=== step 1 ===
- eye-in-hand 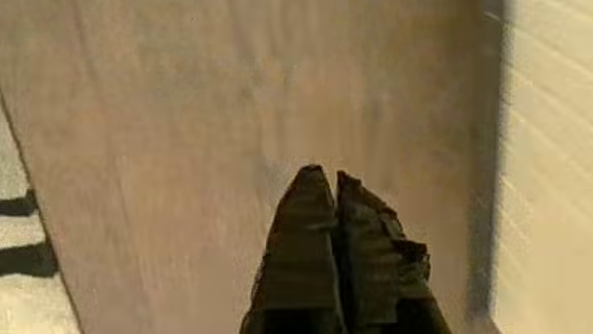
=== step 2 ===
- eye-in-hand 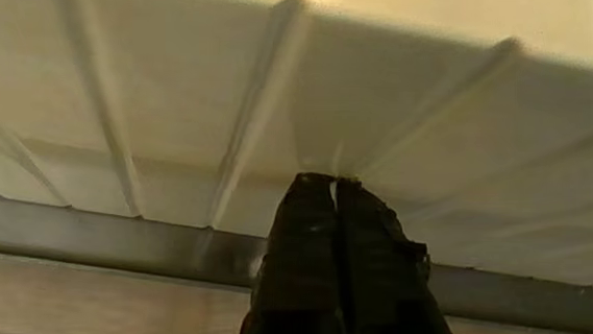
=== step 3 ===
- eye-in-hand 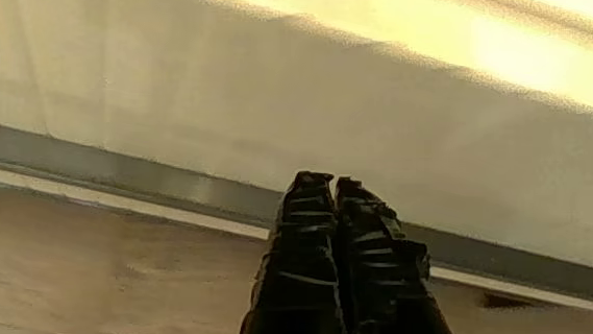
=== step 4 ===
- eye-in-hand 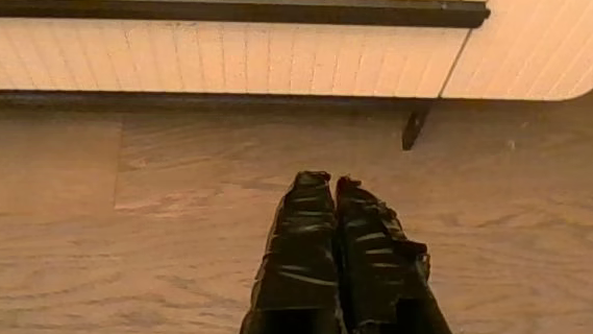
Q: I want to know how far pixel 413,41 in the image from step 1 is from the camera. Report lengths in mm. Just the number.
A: 636
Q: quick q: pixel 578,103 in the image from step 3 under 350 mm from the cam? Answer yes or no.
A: yes
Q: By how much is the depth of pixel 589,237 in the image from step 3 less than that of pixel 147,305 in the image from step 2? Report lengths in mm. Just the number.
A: 179
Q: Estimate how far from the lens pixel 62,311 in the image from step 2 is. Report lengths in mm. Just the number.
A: 448
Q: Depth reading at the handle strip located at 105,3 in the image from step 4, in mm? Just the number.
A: 530
